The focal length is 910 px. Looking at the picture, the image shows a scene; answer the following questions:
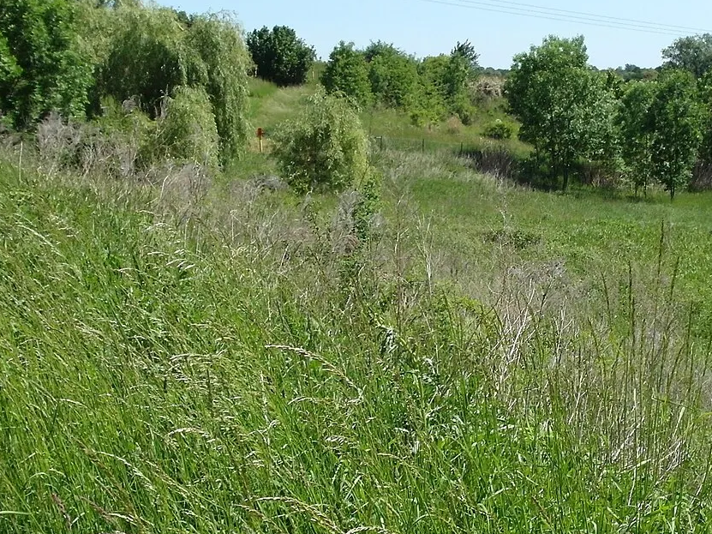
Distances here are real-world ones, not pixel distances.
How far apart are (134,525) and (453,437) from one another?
1.04 metres

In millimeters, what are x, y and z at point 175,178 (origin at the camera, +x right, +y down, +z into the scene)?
(-1356, -706, 7554)

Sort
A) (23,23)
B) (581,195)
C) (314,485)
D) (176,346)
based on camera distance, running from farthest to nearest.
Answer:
(581,195) > (23,23) > (176,346) > (314,485)

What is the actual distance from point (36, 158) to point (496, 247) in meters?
5.78

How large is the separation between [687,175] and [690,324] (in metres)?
33.3

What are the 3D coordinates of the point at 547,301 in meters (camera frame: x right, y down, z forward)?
(0.95, 0.18, 4.48)

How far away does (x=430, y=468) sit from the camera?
9.26 feet

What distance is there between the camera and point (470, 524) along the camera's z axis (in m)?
2.39

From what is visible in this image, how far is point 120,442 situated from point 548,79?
1388 inches

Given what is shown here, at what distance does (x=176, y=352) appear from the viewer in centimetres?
339

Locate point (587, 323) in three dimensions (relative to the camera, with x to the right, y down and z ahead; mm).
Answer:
(1178, 295, 4547)

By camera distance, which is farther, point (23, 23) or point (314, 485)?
point (23, 23)

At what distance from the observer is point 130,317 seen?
163 inches

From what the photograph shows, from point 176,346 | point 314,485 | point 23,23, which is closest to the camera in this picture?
point 314,485

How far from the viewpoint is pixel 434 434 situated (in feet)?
10.1

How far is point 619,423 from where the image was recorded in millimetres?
3437

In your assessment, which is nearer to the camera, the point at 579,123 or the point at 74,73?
the point at 74,73

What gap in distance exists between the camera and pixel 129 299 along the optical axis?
4443mm

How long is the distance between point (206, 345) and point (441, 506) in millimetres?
1512

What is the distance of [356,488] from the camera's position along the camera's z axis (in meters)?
2.62

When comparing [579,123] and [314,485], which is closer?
[314,485]

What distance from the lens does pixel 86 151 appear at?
8600 mm

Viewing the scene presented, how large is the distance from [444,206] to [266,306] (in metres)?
8.14
